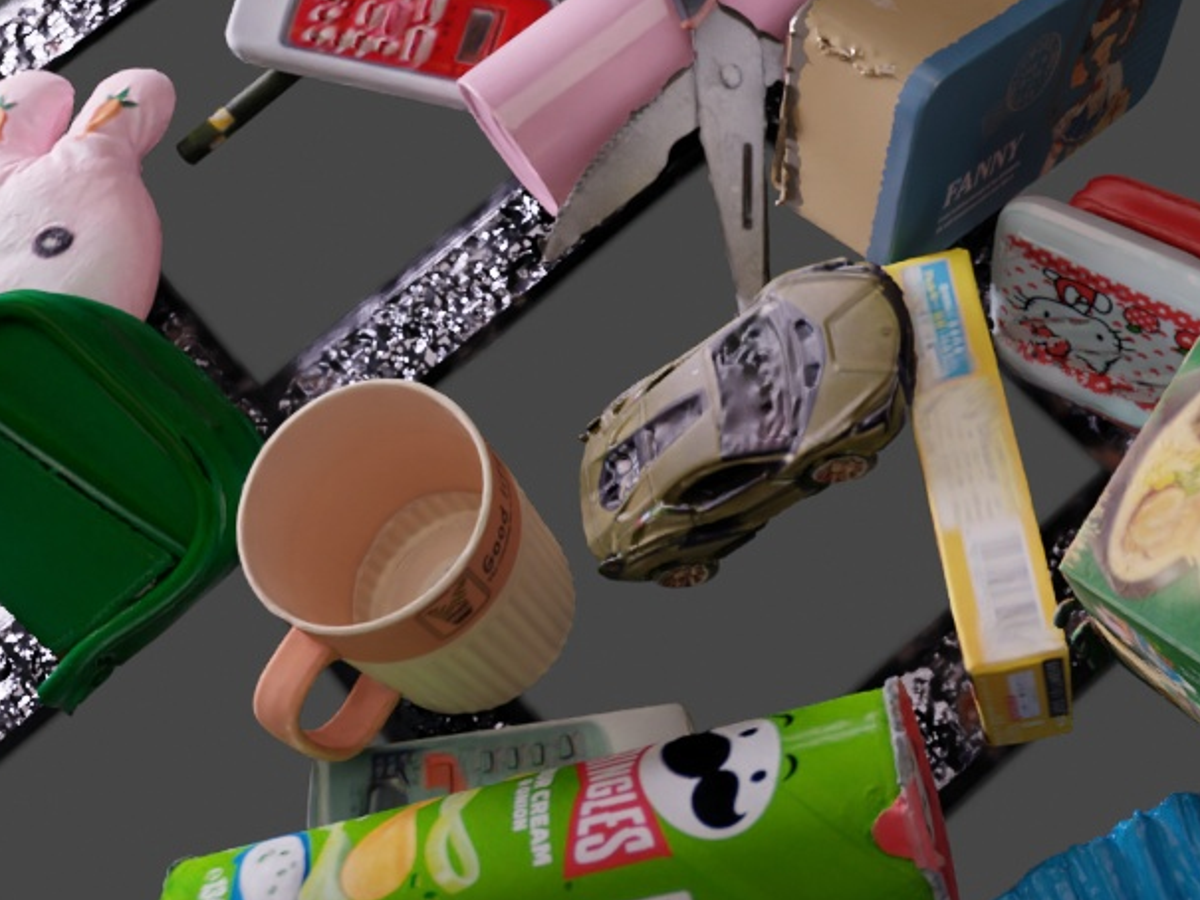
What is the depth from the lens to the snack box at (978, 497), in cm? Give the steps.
Edges: (918, 256), (1037, 741)
Physical size across the line of sight ≈ 16.0 cm
Size in pixels = sqrt((1037 - 918)^2 + (741 - 256)^2) = 499 px
Focal length ≈ 1820 px
Distance = focal length * physical size / size in pixels = 1820 * 16.0 / 499 = 58.4 cm
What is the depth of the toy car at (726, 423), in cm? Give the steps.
Edges: (589, 549), (907, 308)
Physical size across the line of sight ≈ 13.1 cm
Size in pixels = sqrt((907 - 589)^2 + (549 - 308)^2) = 399 px
Distance = focal length * physical size / size in pixels = 1820 * 13.1 / 399 = 59.8 cm
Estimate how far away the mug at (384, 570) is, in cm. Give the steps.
Edges: (356, 382), (356, 755)
Physical size across the line of sight ≈ 12.3 cm
Size in pixels = 755 - 382 = 373 px
Distance = focal length * physical size / size in pixels = 1820 * 12.3 / 373 = 60.0 cm
